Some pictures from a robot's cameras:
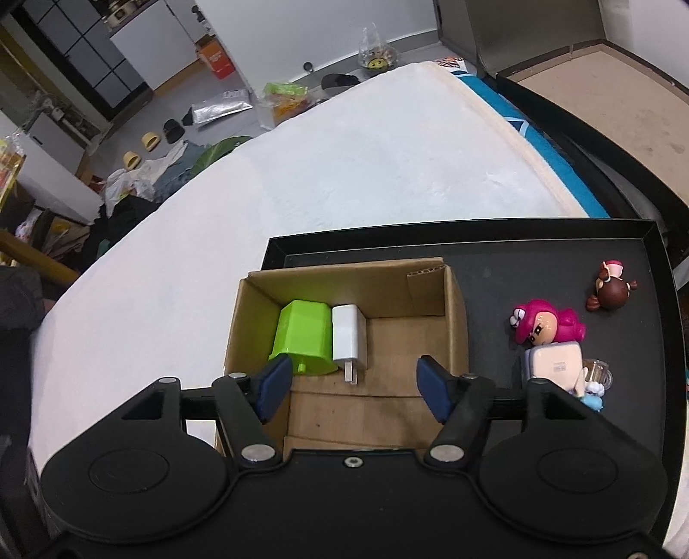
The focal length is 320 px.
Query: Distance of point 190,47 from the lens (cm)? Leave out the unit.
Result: 168.3
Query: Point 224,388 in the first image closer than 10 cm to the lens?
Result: Yes
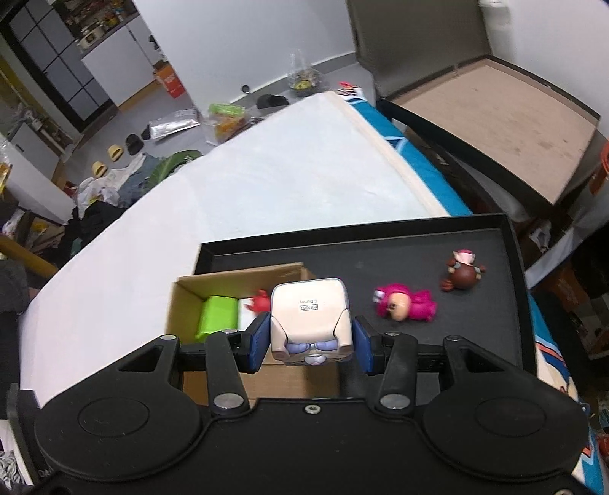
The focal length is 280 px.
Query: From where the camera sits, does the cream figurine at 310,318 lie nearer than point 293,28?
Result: Yes
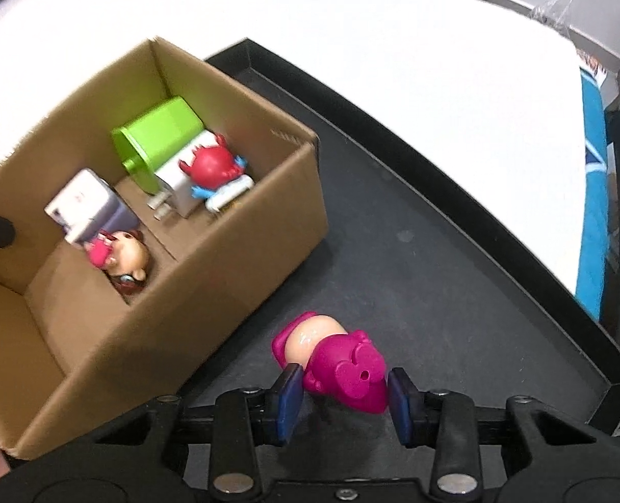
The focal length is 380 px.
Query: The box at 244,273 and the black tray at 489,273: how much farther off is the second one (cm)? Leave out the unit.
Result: 6.2
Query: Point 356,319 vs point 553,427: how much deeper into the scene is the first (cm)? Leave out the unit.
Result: 16.6
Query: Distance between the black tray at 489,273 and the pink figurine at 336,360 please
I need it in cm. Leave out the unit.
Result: 15.9
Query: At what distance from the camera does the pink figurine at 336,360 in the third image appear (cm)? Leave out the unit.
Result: 13.2
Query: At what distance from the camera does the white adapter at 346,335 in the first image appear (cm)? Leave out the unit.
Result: 25.8
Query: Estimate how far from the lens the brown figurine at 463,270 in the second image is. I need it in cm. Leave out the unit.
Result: 28.2
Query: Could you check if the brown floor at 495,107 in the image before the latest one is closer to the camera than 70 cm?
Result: Yes
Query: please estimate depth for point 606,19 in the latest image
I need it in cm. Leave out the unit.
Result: 85.4
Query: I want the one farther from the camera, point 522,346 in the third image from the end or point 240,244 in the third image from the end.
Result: point 240,244 in the third image from the end
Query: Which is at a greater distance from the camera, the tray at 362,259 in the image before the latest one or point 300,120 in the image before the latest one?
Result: point 300,120 in the image before the latest one
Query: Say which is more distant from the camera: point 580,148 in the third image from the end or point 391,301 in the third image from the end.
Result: point 580,148 in the third image from the end
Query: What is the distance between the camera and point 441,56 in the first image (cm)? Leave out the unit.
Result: 115.9
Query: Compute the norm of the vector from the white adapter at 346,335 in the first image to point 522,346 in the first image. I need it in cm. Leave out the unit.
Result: 15.5
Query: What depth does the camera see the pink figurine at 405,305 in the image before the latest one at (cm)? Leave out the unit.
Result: 28.1
